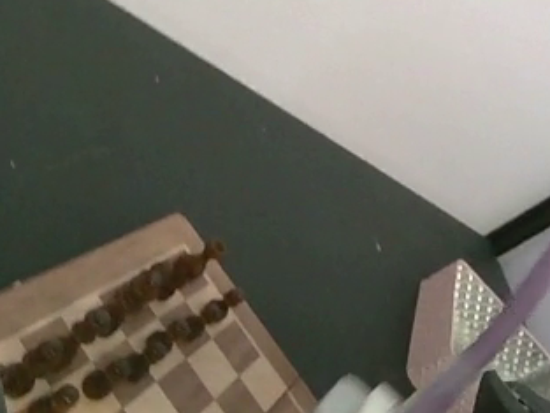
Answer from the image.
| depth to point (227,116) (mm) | 671 |
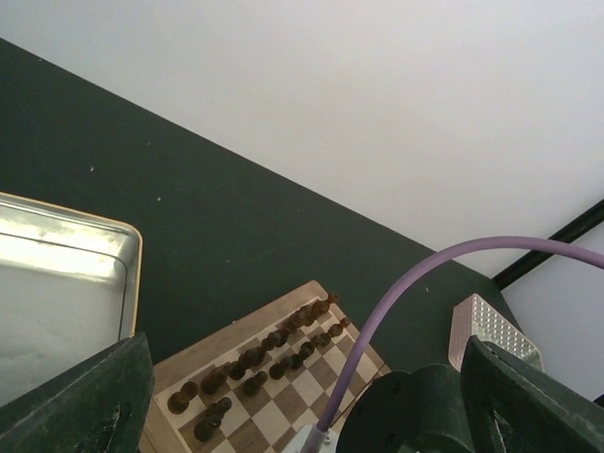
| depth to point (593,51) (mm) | 632 |
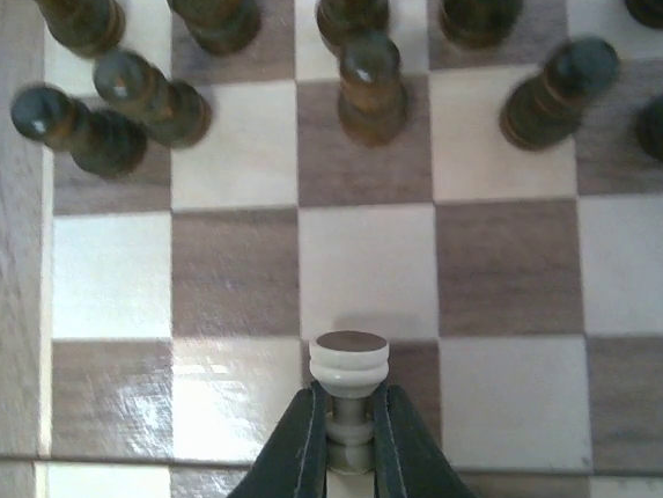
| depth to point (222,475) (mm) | 102 |
